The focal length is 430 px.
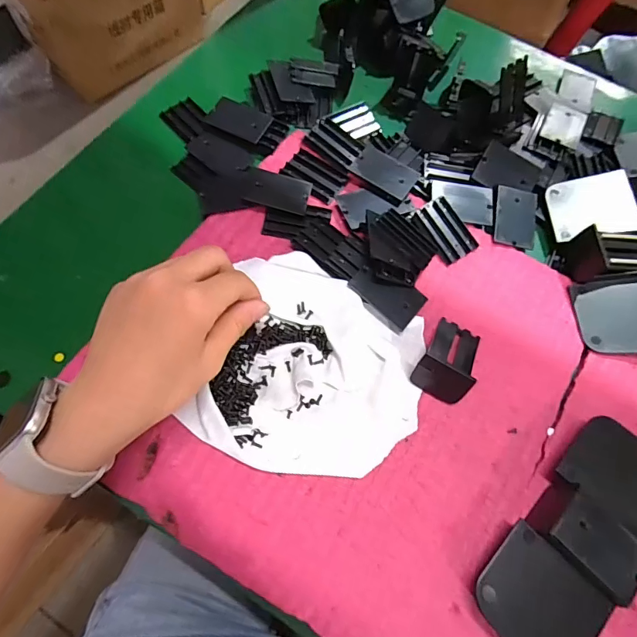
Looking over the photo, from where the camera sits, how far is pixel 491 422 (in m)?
0.317

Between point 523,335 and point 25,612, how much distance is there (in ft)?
3.517

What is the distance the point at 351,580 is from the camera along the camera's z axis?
10.78 inches

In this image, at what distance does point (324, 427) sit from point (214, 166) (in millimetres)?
246

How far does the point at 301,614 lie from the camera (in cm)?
26.7

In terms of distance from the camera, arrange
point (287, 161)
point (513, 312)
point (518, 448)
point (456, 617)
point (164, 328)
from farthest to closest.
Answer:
point (287, 161), point (513, 312), point (518, 448), point (456, 617), point (164, 328)

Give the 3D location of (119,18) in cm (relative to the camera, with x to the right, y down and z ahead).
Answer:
(-57.4, -86.4, 125.3)

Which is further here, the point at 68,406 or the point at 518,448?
the point at 518,448

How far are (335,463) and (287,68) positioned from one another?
0.365 meters

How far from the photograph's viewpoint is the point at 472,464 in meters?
0.307

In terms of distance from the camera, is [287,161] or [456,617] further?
[287,161]

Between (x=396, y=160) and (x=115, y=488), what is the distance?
34.1cm

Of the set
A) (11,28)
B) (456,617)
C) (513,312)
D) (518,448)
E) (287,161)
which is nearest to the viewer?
(456,617)

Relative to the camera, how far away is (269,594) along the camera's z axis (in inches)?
10.65

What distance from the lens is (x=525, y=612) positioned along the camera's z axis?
10.12 inches

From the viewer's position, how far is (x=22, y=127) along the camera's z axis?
4.316 ft

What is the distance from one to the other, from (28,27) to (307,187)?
57.56 inches

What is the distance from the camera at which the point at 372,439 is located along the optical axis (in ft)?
1.005

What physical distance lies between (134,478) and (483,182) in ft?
1.206

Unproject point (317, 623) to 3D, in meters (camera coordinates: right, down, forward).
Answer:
(-0.001, 0.187, 0.266)

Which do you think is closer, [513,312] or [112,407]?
[112,407]

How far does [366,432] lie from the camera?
12.11 inches

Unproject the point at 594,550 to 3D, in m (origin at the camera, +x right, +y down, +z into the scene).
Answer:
(0.167, 0.140, 0.263)
